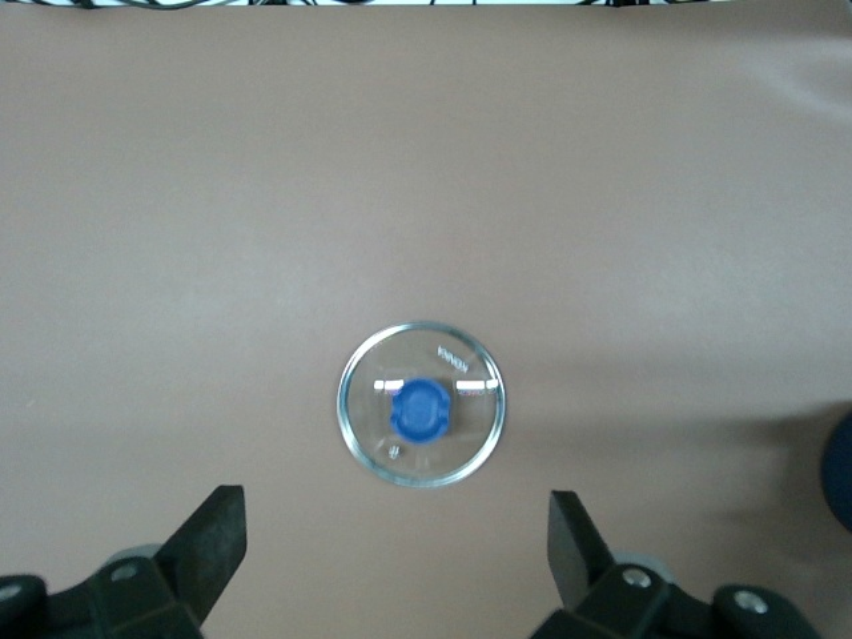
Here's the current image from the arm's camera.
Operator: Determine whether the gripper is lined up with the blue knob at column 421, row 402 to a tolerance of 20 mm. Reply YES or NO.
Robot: NO.
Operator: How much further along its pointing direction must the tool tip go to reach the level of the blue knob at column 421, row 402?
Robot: Roughly 312 mm.
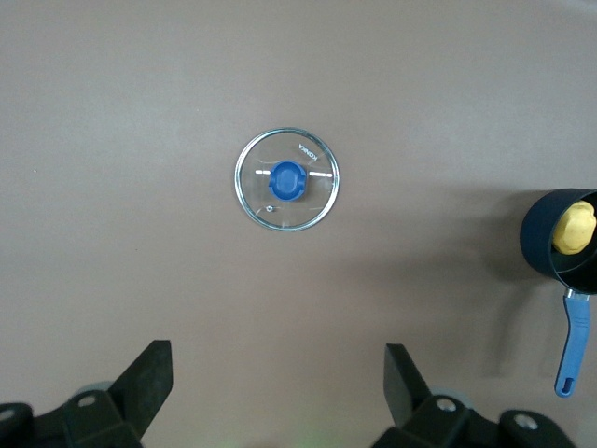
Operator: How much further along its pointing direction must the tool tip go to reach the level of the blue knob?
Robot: Roughly 389 mm.
